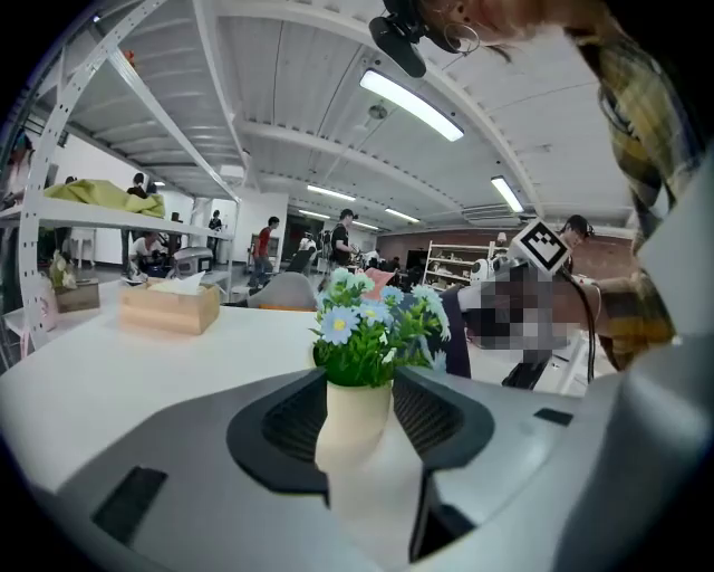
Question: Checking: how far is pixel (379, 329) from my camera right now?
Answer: Approximately 0.15 metres

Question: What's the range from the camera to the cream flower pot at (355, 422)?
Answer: Approximately 0.14 metres

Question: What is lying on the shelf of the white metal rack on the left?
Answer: A crumpled green cloth

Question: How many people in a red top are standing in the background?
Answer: One

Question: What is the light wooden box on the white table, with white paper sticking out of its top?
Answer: A tissue box

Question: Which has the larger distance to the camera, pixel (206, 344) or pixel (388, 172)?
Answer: Pixel (388, 172)

